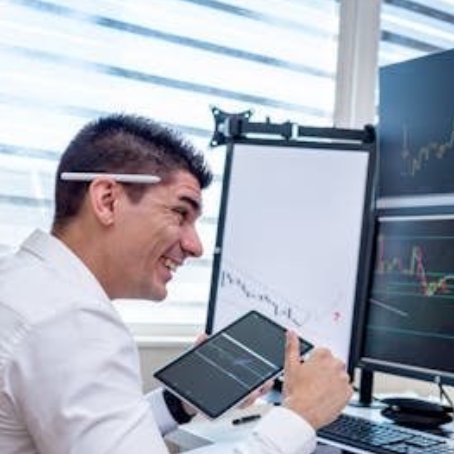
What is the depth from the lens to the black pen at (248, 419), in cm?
171.0
